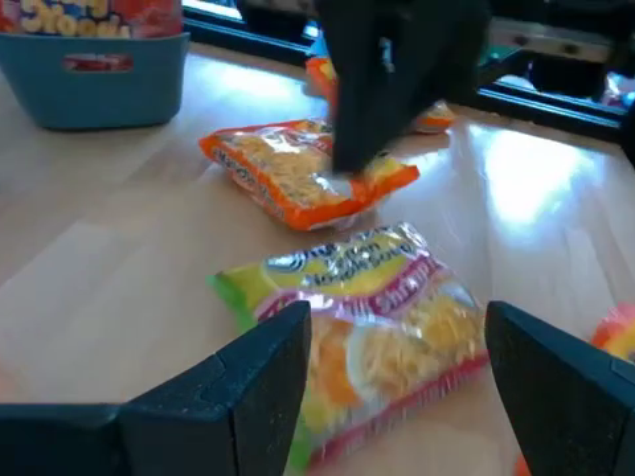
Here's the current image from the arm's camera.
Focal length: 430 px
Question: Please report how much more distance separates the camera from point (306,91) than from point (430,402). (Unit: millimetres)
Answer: 290

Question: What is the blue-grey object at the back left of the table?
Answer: A plastic bin

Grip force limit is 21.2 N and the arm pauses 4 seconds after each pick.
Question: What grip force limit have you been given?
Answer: My grip force limit is 21.2 N.

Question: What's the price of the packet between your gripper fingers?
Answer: I can't tell its price from the photo.

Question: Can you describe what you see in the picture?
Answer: Several colorful, shiny food packets lie on a pale tabletop in front of my dark gripper fingers, with a blue-grey bin holding more packaging behind them.

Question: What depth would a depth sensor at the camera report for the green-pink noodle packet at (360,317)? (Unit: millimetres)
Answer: 209

